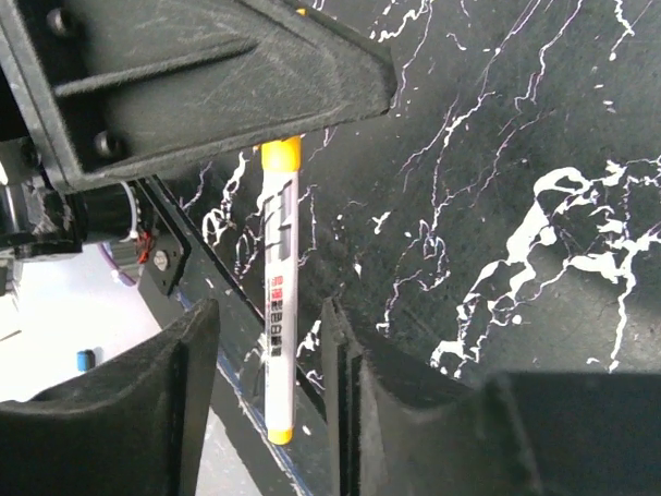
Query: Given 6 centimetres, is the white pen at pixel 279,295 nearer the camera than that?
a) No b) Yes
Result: a
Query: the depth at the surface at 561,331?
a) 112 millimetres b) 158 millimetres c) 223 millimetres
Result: c
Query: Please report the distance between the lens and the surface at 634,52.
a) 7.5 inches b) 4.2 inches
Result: a
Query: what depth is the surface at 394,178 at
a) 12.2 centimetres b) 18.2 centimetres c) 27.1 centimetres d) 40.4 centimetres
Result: c
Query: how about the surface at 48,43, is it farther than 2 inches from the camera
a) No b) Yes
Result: b
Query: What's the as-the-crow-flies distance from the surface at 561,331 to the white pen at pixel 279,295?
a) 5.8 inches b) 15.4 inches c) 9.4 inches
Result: a
